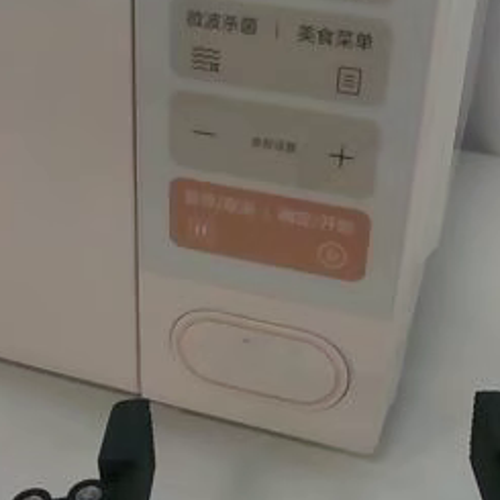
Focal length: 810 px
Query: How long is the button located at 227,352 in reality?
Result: 58 millimetres
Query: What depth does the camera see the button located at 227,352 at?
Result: 253 millimetres
